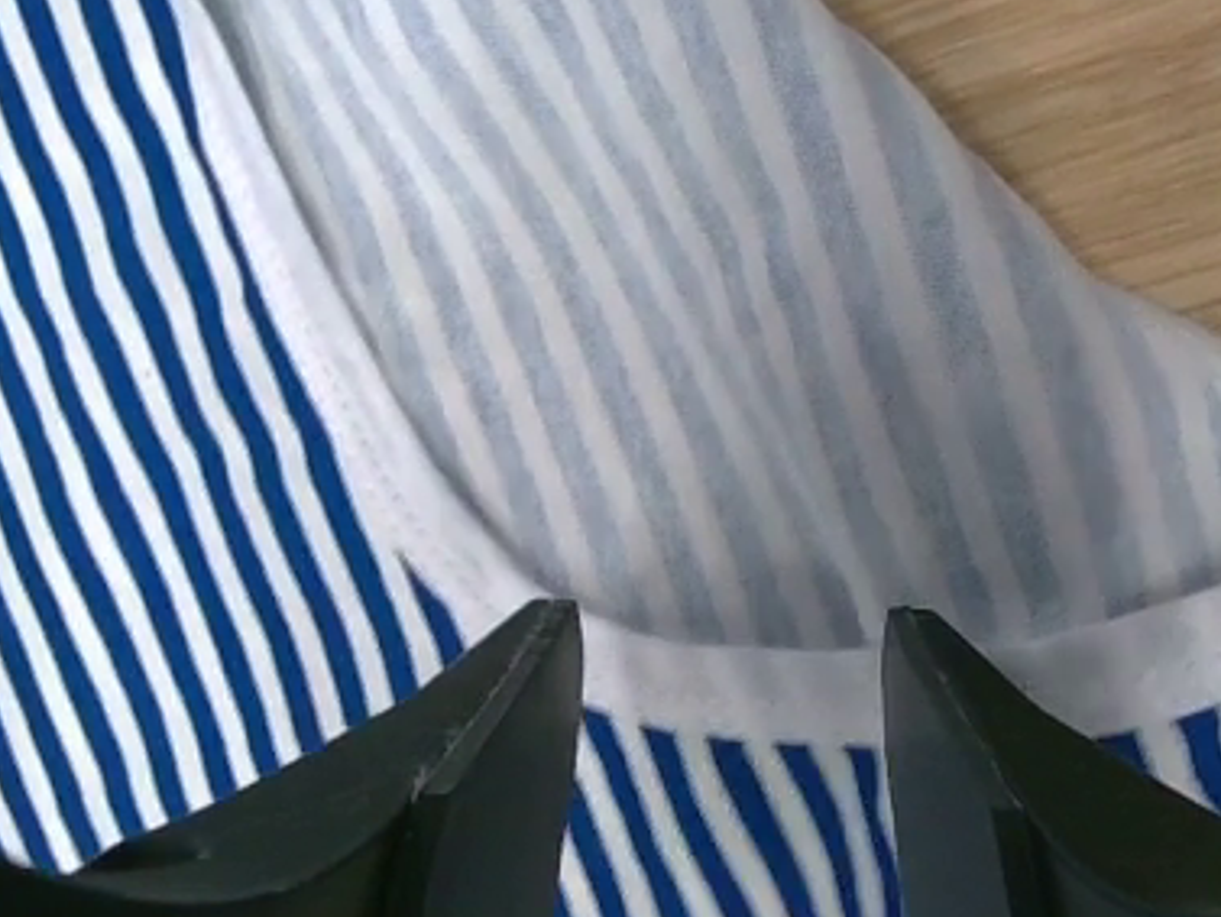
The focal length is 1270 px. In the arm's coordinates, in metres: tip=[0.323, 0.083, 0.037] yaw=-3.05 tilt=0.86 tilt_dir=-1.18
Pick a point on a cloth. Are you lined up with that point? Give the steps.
Cloth: at (306, 218)
Where the gripper would land if lowered straight down: (778, 616)
Error right in the image ≈ -0.071 m
Error up in the image ≈ 0.055 m
Image right, in the arm's axes = (cos(yaw), sin(yaw)) = (cos(-3.05), sin(-3.05)) = (-0.996, -0.091)
Image up, in the arm's axes = (-sin(yaw), cos(yaw)) = (0.091, -0.996)
Move = error right × image right + error up × image up = -0.071 × (-0.996, -0.091) + 0.055 × (0.091, -0.996) = (0.076, -0.048) m
New position = tip + move = (0.323, 0.083) + (0.076, -0.048) = (0.399, 0.035) m
Length of the move = √(0.076² + (-0.048)²) = 0.090 m
Lined up (within 0.02 m)? 0.090 ≥ 0.02, so no
